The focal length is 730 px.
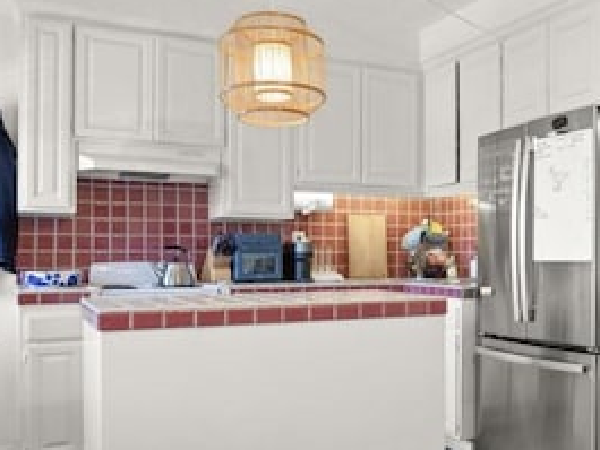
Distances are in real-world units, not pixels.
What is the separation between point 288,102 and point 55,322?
1907 millimetres

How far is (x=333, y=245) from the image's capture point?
5115mm

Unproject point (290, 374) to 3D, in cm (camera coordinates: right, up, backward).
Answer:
(-2, -51, -251)

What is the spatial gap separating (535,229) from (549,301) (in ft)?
1.19

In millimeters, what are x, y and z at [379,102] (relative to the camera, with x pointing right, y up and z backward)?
(551, 819, -4930)

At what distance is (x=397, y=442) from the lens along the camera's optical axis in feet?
8.73

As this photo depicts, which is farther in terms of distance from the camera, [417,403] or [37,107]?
[37,107]

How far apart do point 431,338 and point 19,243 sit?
267 centimetres

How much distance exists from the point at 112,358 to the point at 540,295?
2.04 m

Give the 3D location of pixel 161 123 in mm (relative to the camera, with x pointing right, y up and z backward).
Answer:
(-753, 575, -4386)

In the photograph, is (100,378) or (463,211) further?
(463,211)

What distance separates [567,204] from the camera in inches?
129

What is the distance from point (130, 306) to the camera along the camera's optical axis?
2483 mm

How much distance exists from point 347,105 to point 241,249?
1189 mm

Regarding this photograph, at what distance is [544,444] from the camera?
3.35m

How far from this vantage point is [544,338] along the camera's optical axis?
3.39m

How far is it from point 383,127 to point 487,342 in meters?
1.75

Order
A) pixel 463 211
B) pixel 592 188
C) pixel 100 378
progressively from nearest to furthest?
pixel 100 378, pixel 592 188, pixel 463 211

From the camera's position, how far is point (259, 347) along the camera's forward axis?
247 cm

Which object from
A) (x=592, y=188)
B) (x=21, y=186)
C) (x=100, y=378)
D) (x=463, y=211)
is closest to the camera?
(x=100, y=378)

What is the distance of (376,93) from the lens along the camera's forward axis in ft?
16.2

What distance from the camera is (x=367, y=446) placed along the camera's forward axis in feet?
8.59

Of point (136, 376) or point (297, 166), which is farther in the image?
point (297, 166)
